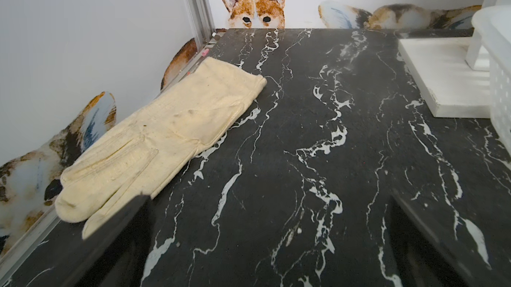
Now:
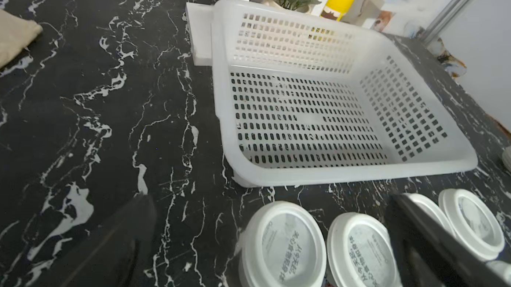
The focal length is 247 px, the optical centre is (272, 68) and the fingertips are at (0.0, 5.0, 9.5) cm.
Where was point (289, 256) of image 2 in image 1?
out of view
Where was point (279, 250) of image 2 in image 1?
out of view
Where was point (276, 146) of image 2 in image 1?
out of view
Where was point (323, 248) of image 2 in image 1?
out of view
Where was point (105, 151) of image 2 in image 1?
[338, 236]
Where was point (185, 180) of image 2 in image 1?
out of view
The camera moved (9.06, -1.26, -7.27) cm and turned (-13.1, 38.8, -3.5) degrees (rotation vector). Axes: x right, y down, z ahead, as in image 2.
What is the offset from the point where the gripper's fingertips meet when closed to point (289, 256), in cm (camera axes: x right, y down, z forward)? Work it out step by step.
Match in image 1: out of view, so can't triangulate
Depth ≈ 20.3 cm
Right of the camera ≈ 1.5 cm
Down from the camera ≈ 14.5 cm
Offset = (right, down, depth) - fingertips = (1.5, 14.5, 20.3) - (0.0, 5.0, 9.5) = (1.5, 9.5, 10.8) cm
Is that point where the fingertips would close? no
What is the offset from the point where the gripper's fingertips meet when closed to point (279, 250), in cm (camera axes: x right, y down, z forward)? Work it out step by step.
Match in image 1: out of view, so can't triangulate
Depth ≈ 20.3 cm
Right of the camera ≈ 0.6 cm
Down from the camera ≈ 14.1 cm
Offset = (right, down, depth) - fingertips = (0.6, 14.1, 20.3) - (0.0, 5.0, 9.5) = (0.6, 9.1, 10.8) cm
Is that point where the fingertips would close? no
